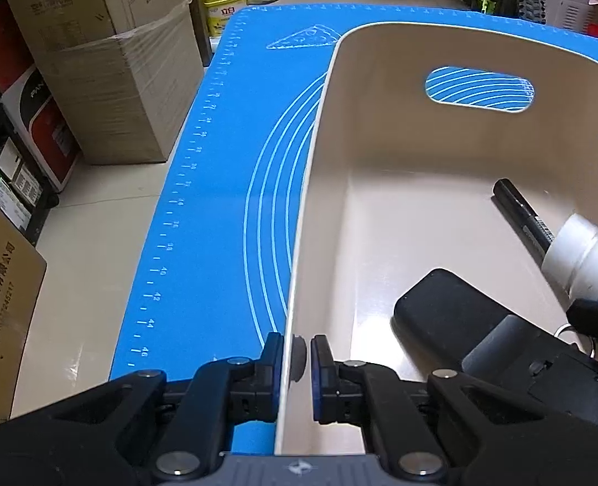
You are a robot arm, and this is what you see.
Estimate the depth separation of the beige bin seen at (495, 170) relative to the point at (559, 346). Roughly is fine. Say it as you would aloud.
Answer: thirteen centimetres
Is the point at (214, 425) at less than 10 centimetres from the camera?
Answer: yes
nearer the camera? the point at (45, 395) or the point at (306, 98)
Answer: the point at (306, 98)
